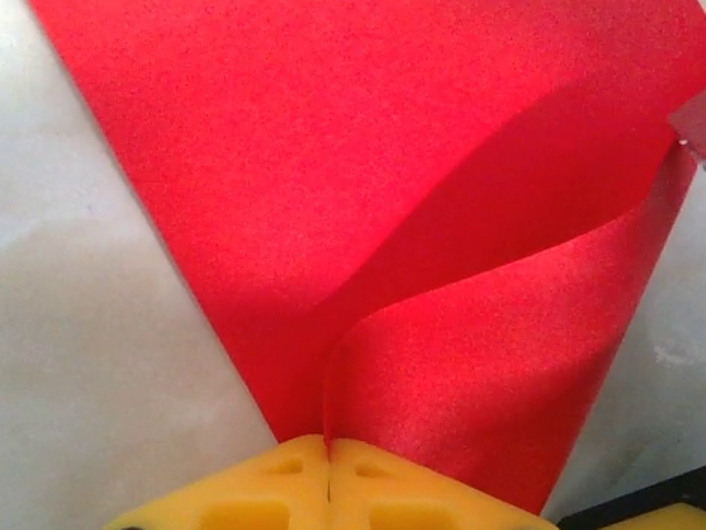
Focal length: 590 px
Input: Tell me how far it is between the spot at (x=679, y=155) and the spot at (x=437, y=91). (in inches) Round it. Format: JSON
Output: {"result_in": 2}
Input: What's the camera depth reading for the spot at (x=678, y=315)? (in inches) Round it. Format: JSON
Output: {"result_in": 5}
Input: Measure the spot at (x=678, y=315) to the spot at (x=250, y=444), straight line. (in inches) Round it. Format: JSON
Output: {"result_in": 4}
